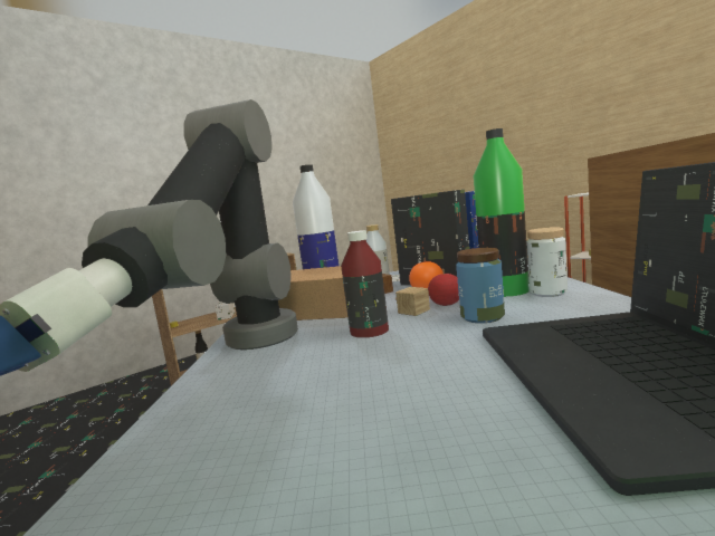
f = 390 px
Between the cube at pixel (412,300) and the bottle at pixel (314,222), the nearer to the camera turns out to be the cube.
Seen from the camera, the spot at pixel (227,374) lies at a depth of 536mm.
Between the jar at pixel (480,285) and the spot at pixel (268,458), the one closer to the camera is the spot at pixel (268,458).
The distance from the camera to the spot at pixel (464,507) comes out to 258mm.
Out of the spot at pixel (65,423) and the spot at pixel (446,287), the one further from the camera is the spot at pixel (65,423).
